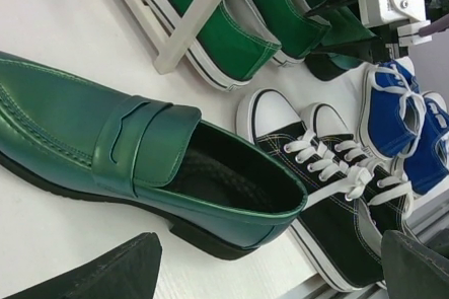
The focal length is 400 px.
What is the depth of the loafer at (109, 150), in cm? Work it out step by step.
Actual size: about 8.9 cm
Edge pixels: (90, 200), (131, 95)
Size in pixels = sqrt((131 - 90)^2 + (200 - 95)^2) = 113 px
Distance = focal length * actual size / size in pixels = 400 * 8.9 / 113 = 31.5 cm
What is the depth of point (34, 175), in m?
0.289
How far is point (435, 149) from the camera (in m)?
0.577
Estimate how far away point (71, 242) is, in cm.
30.7
